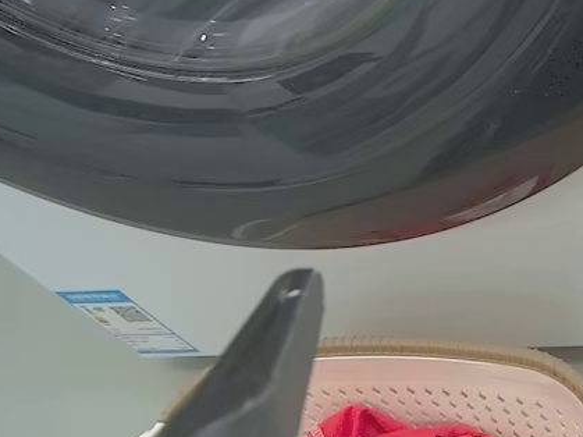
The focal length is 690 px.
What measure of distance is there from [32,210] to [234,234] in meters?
0.173

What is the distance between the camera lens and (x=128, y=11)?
355 mm

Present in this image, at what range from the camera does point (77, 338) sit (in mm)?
739

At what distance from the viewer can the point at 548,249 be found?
376 mm

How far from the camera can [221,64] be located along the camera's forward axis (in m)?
0.340

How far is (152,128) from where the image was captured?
366 mm

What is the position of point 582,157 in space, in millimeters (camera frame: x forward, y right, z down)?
(287, 127, -29)

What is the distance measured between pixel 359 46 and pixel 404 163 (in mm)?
55

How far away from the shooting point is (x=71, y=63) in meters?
0.371

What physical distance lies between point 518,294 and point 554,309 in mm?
28

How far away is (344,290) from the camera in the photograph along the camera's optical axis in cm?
45.3

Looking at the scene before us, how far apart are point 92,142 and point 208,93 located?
0.071m

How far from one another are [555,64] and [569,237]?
0.133 m

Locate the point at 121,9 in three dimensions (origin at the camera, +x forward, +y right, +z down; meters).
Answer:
(0.356, -0.075, -0.096)

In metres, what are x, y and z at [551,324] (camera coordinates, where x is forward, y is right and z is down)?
(0.431, 0.171, 0.070)

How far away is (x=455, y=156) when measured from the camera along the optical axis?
0.306 metres

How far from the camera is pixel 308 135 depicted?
1.086ft

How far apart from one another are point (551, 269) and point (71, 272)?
34.3cm
